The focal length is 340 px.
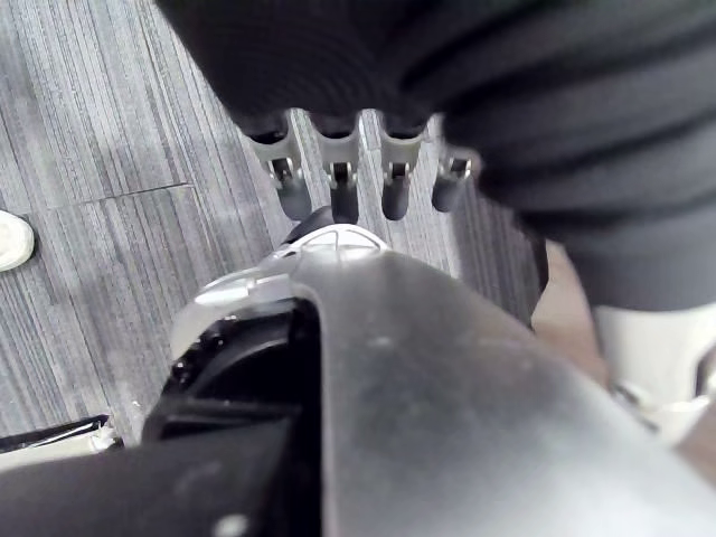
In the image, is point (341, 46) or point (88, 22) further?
point (88, 22)

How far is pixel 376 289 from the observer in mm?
98

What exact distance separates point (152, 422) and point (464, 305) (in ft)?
0.264

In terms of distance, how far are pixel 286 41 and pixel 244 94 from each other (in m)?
0.021

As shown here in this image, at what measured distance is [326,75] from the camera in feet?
0.229

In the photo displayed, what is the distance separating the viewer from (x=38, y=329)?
527 millimetres

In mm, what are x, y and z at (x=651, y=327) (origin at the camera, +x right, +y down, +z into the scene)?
(62, 11, 74)

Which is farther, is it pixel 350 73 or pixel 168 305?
pixel 168 305

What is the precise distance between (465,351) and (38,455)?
2.282 feet

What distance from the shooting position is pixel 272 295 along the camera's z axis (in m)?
0.106

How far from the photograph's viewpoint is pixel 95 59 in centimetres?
49.7

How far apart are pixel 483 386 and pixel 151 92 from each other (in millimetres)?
643

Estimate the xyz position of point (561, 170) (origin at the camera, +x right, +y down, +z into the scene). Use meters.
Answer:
(0.034, -0.019, 0.060)

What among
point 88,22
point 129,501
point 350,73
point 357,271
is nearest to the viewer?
point 129,501

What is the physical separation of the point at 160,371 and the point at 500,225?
0.646 m

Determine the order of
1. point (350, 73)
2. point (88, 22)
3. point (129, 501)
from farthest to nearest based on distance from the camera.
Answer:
point (88, 22) → point (350, 73) → point (129, 501)

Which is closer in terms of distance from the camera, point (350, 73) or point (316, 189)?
point (350, 73)

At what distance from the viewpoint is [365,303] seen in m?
0.093

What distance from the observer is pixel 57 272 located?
0.522m

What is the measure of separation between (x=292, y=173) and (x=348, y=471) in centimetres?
12.1

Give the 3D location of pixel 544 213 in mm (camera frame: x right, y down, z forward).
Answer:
(34, -13, 66)

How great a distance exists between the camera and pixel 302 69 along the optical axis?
70 millimetres

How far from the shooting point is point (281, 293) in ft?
0.347
